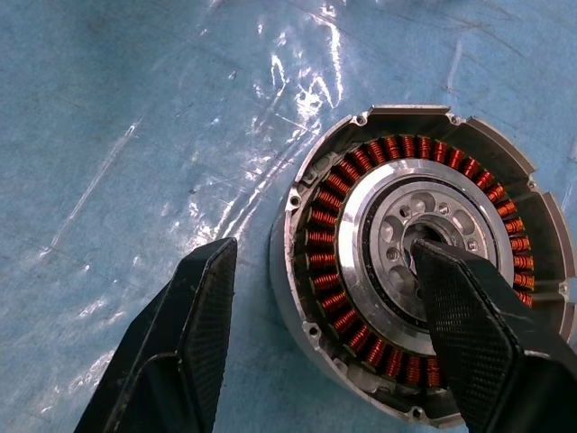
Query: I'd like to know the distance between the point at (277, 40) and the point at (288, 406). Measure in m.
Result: 0.144 m
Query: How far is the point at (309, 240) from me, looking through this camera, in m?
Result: 0.108 m
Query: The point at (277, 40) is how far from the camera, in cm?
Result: 15.4 cm
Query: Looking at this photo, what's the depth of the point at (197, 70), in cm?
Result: 14.0 cm
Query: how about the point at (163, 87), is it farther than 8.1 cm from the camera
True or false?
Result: true
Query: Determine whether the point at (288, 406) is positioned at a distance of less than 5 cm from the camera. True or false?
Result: false
